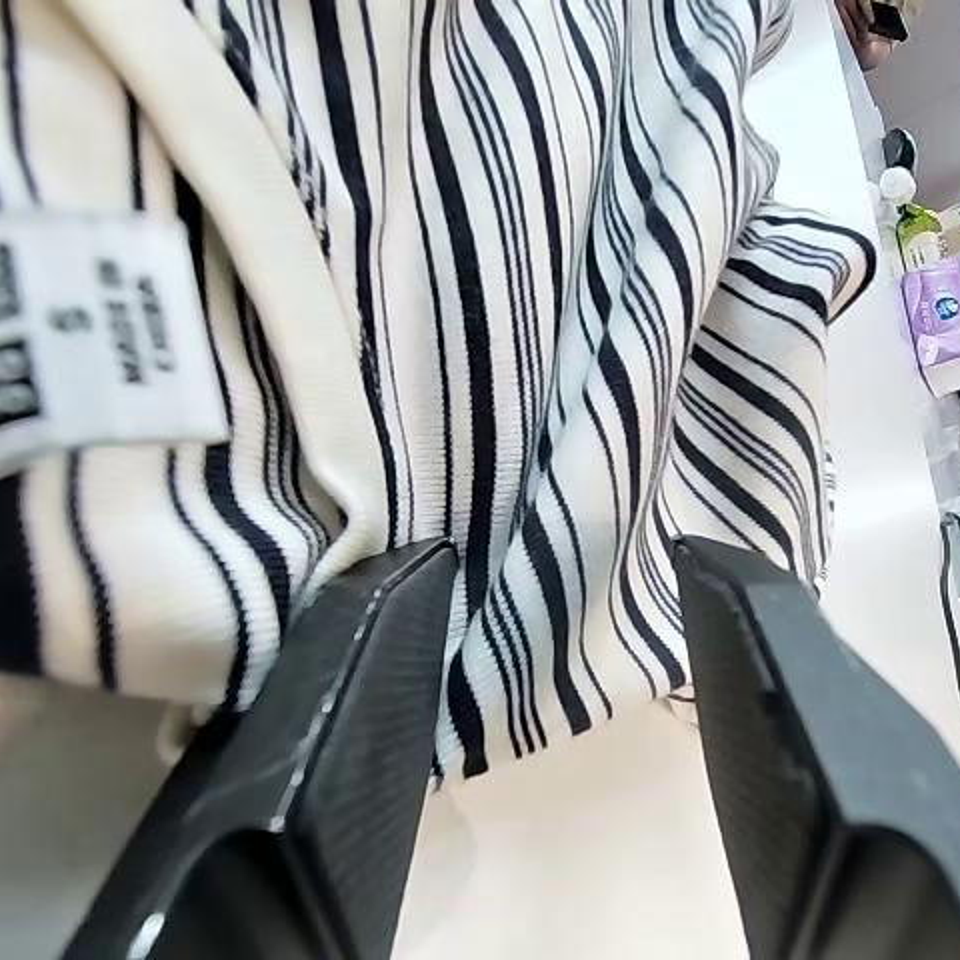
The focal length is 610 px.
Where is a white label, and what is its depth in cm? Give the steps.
Pixel: (33, 341)
Endpoints: (81, 211), (81, 445)
Size in pixels = 445 − 211 = 234 px
Real size ≈ 2.3 cm
Depth = focal length × real size ÷ size in pixels = 610 × 2.3 ÷ 234 = 6.0 cm
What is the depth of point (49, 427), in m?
0.057
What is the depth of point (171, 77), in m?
0.063
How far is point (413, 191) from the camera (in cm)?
9.9
